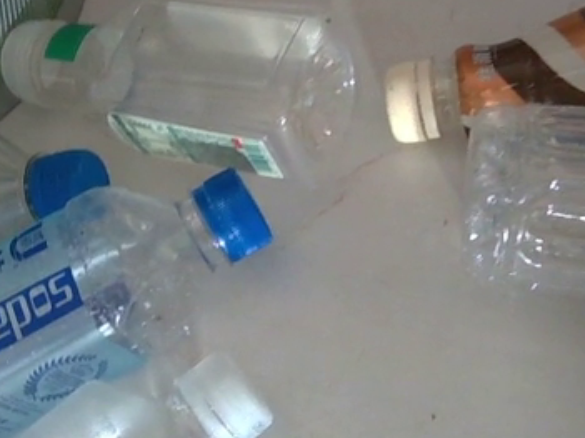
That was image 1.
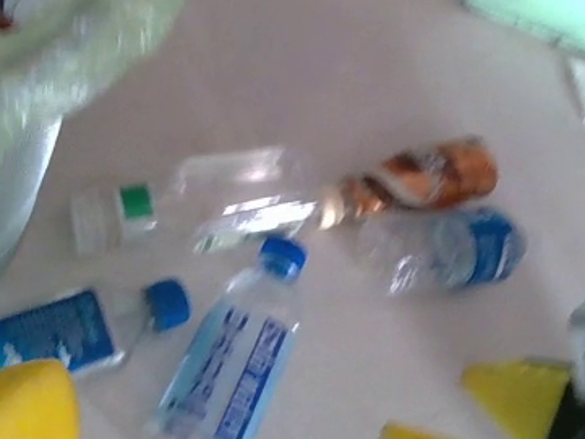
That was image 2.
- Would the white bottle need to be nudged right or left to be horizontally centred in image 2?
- left
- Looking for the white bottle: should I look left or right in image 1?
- left
